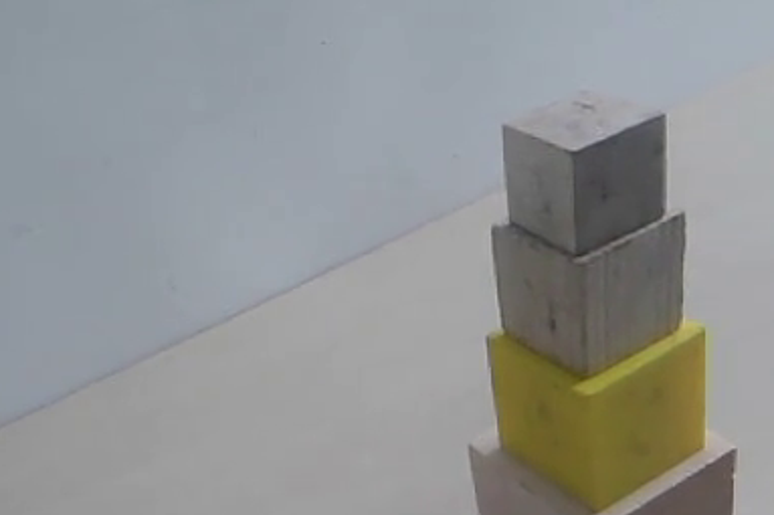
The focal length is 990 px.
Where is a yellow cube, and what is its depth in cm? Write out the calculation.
Position in the image: (603, 433)
Edge pixels: (498, 425), (704, 410)
Size in the image = sqrt((704 - 498)^2 + (425 - 410)^2) = 207 px
Real size ≈ 7.5 cm
Depth = focal length * real size / size in the image = 990 * 7.5 / 207 = 35.9 cm
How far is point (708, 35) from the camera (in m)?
0.785
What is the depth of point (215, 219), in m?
0.635
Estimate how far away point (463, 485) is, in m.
0.501
